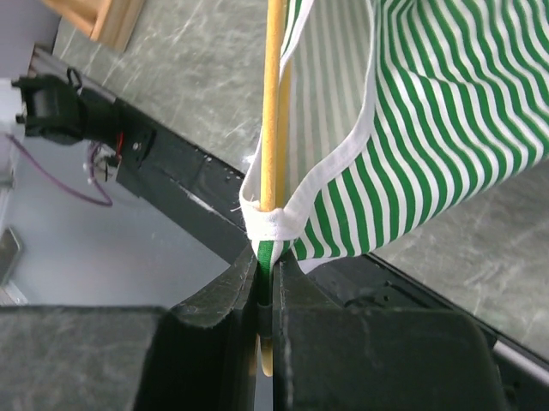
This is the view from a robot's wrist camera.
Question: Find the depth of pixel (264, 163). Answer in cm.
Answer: 11.8 cm.

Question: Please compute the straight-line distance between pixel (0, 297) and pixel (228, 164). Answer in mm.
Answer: It's about 717 mm.

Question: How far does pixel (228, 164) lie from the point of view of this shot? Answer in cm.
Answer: I'd say 48.0 cm.

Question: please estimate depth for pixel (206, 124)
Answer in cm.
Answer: About 49.4 cm from the camera.

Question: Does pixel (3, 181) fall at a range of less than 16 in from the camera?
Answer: No.

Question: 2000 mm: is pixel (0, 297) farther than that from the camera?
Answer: No.

